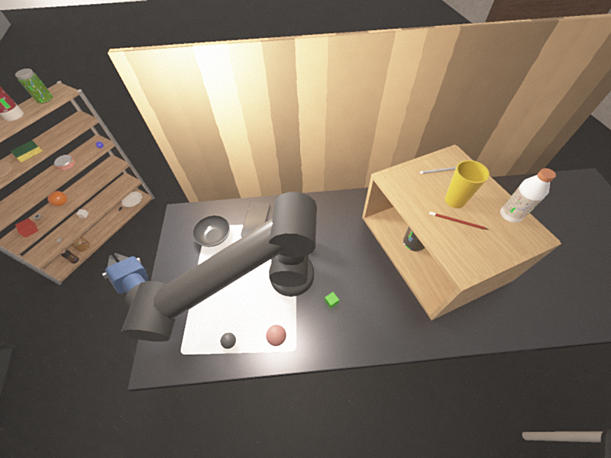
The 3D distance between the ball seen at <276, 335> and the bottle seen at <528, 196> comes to 696 millimeters.
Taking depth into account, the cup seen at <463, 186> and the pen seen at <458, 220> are 94 millimeters apart.
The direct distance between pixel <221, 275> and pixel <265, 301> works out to 252 millimeters.
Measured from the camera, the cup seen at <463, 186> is 732 millimeters away.
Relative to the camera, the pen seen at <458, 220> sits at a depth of 776 millimeters.
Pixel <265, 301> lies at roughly 901 millimeters from the camera.
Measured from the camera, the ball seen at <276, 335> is 790 millimeters away.
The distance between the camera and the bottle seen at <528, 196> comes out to 704 millimeters.
